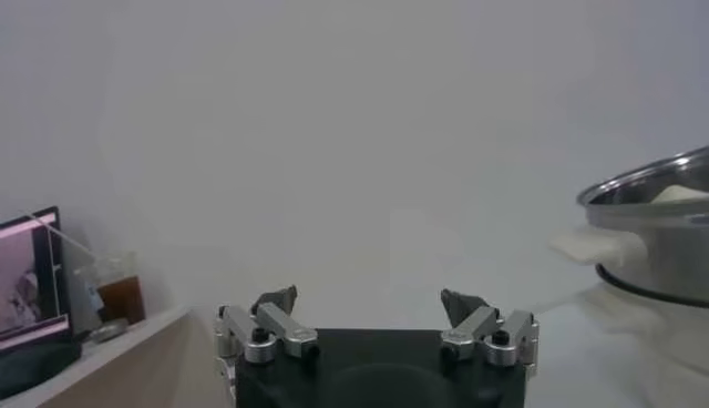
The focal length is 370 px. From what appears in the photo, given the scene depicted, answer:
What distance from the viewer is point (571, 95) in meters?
0.626

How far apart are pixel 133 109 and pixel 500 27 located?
69.4cm

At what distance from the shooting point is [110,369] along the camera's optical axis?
718 millimetres

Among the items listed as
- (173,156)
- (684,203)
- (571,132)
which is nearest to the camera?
(684,203)

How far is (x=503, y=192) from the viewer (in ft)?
2.106

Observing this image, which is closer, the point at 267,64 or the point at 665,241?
the point at 665,241

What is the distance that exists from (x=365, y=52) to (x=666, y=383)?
0.602 metres

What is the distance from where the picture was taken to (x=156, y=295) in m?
0.707

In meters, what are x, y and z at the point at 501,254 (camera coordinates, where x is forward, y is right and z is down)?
(0.647, 0.258, 0.087)

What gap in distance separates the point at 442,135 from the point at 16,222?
80.6 cm

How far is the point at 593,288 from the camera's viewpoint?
1.173ft

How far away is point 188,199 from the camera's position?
69.2cm

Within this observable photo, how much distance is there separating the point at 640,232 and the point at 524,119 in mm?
406

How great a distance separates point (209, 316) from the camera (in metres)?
0.702

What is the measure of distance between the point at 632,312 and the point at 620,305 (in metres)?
0.013

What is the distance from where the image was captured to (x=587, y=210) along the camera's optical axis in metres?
0.348

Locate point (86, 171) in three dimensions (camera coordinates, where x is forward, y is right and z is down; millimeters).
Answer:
(707, -528, -67)

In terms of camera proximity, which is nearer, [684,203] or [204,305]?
[684,203]

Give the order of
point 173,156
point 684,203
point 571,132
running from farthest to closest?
point 173,156
point 571,132
point 684,203

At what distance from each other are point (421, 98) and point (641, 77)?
1.224 ft

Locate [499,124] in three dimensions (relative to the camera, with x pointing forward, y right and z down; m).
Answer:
(0.638, 0.251, -0.142)

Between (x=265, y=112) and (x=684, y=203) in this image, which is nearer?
(x=684, y=203)

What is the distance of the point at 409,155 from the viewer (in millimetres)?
654
